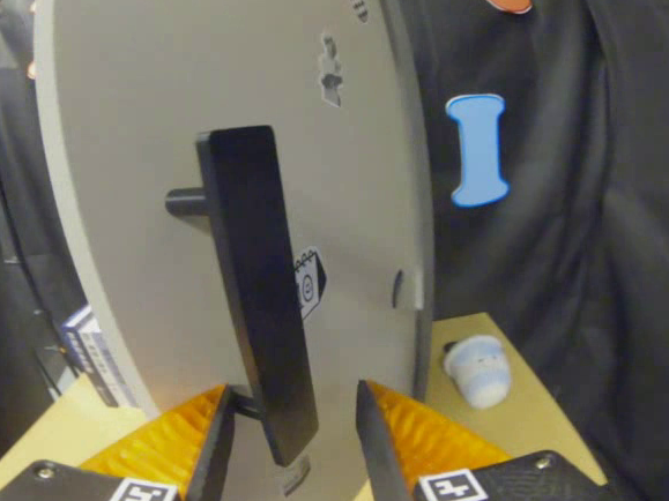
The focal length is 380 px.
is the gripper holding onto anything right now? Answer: no, it's still open
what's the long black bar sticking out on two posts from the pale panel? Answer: a handle
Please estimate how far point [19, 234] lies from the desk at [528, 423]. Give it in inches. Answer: 50.2
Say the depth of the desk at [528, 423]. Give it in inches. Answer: 21.8
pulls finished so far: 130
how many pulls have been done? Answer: 130 pulls
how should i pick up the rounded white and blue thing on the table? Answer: grip it gently around its middle and lift it straight up so it doesn't roll.
